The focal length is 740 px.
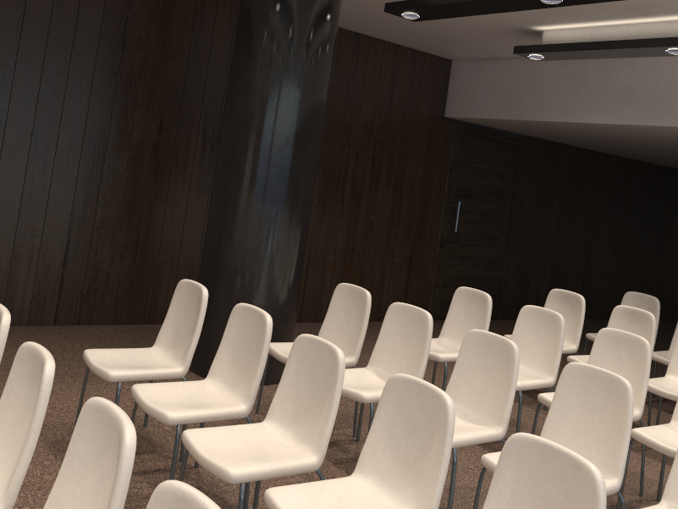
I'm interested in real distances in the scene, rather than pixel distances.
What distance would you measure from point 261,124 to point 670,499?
11.2 ft

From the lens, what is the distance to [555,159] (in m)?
10.3

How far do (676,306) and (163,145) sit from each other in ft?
29.9

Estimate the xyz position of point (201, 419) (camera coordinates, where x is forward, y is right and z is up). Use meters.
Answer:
(3.49, -0.62, -0.73)

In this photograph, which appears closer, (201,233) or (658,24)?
(658,24)

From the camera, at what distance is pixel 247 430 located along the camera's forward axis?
11.1 ft

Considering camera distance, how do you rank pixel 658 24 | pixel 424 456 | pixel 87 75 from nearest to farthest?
pixel 424 456
pixel 658 24
pixel 87 75

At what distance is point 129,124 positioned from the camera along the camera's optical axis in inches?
253

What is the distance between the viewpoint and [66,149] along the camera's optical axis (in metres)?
6.13

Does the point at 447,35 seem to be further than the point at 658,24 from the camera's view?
Yes

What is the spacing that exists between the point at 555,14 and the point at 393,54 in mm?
2569

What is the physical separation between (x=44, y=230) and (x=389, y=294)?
4045mm

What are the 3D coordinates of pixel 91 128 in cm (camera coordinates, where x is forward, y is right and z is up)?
(623, -212, 107)

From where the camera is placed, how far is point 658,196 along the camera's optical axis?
12.1 metres

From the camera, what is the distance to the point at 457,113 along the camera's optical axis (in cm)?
867

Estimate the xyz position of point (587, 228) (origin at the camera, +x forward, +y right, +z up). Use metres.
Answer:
(11.01, 3.61, 0.40)

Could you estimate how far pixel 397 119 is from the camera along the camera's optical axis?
8.37 m

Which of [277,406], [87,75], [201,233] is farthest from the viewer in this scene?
[201,233]

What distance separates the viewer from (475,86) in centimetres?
847

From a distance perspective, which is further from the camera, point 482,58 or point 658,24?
point 482,58

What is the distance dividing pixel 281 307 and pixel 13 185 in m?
2.42

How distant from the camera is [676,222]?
1224 centimetres

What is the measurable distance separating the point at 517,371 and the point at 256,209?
7.55ft
